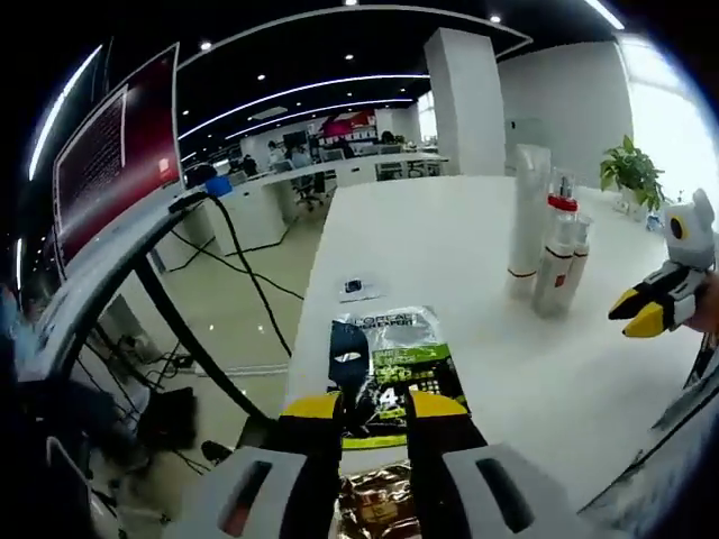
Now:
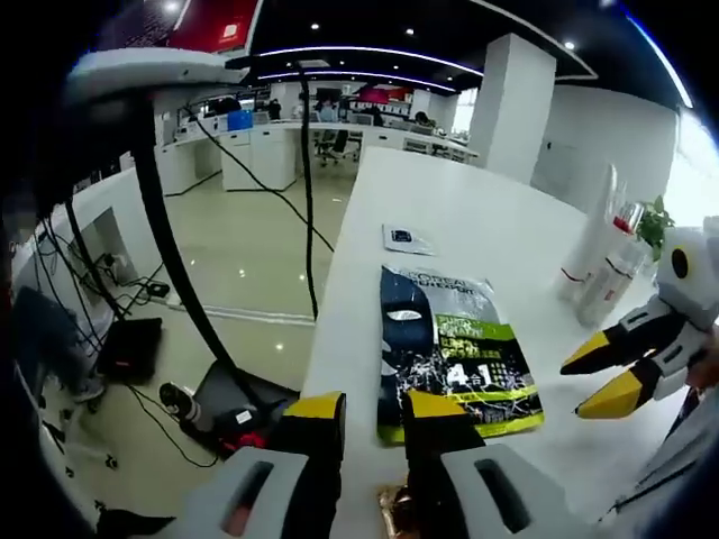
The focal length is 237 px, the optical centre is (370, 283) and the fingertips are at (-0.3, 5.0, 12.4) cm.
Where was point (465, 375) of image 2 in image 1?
[395, 396]
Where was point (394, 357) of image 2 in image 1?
[338, 390]
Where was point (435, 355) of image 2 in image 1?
[371, 383]
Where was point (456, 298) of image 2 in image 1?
[395, 331]
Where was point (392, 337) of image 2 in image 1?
[337, 376]
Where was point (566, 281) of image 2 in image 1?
[515, 279]
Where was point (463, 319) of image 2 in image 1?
[398, 350]
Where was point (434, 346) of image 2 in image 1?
[369, 377]
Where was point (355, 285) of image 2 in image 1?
[314, 339]
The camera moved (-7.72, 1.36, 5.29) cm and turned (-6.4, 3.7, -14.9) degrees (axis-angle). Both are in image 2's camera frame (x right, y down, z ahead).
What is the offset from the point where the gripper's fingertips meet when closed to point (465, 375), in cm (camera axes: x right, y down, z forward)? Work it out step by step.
Match in image 1: (395, 396)
Lens distortion: too large to triangulate
Depth by eye ≈ 14.2 cm
Right of the camera ≈ 6.4 cm
Down from the camera ≈ 6.2 cm
Offset = (right, down, depth) - fingertips = (6.4, 6.2, 14.2) - (-0.3, 5.0, 12.4) = (6.7, 1.2, 1.8) cm
Between the fingers? no
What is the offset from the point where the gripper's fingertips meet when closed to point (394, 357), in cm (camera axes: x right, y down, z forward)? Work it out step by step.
Match in image 1: (338, 390)
Lens distortion: too large to triangulate
Depth by eye ≈ 14.7 cm
Right of the camera ≈ 1.6 cm
Down from the camera ≈ 4.8 cm
Offset = (right, down, depth) - fingertips = (1.6, 4.8, 14.7) - (-0.3, 5.0, 12.4) = (1.9, -0.2, 2.3) cm
Between the fingers? no
